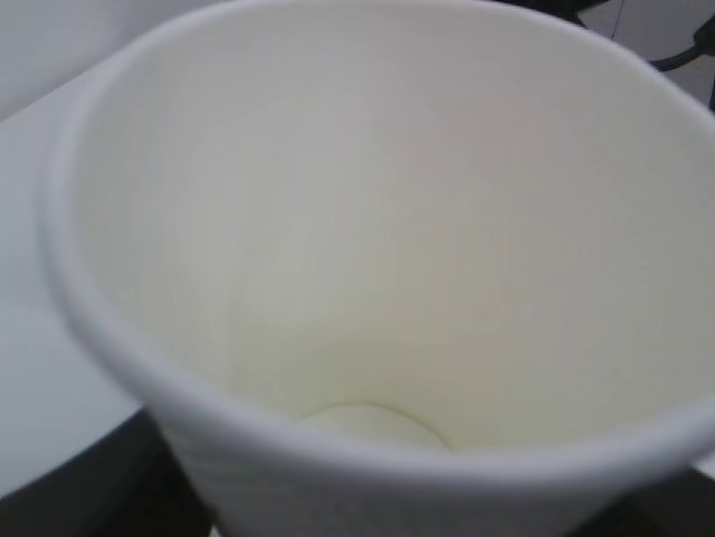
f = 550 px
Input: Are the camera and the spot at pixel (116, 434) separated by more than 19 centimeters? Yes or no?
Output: No
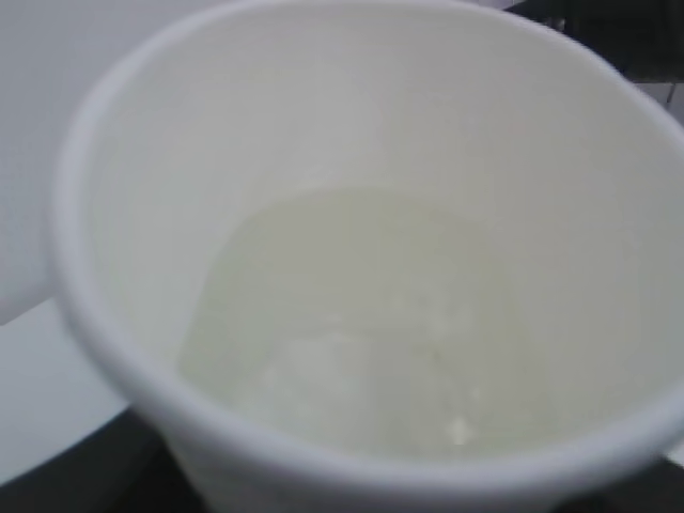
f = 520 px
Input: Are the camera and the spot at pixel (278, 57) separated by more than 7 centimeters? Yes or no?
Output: Yes
